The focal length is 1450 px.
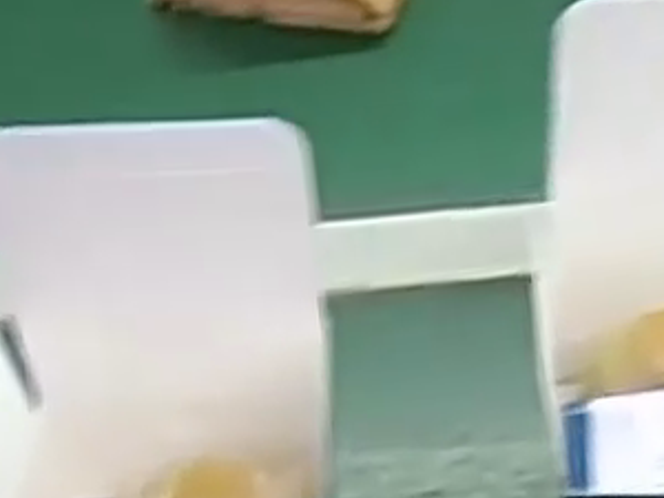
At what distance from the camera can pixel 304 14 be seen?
67.3 cm

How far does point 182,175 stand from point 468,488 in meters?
0.184

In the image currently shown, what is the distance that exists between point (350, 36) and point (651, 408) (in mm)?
327

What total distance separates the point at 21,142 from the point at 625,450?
0.176 metres

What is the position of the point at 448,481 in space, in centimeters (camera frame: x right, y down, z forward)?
(3.9, 7.8, 48.6)

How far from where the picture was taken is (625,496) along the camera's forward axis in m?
0.382

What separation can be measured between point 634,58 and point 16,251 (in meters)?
0.167

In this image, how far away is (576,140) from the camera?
1.287 feet

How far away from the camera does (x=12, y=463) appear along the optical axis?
377mm

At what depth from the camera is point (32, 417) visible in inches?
15.70

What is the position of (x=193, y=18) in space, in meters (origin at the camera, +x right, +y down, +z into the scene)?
(-0.065, -0.108, 0.688)

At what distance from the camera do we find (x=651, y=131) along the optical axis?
392 millimetres

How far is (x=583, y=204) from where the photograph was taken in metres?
0.400

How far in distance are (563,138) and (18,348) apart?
156 mm

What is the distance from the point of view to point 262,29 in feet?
2.253

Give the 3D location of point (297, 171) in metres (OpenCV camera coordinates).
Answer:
(-0.008, -0.018, 0.344)

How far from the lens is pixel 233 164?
0.343 meters
